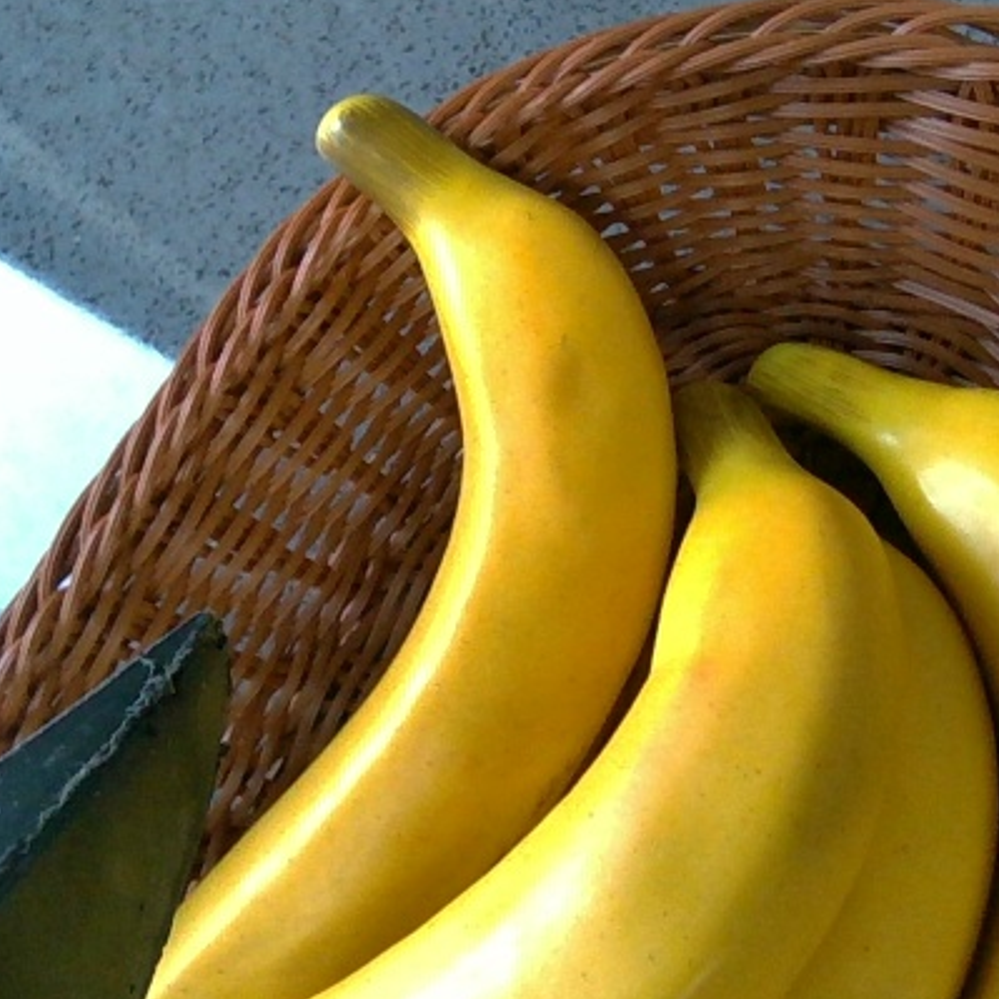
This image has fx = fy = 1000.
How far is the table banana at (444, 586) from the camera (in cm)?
16.1
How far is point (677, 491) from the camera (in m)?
0.177
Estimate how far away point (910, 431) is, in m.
0.178
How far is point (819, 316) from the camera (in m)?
0.221
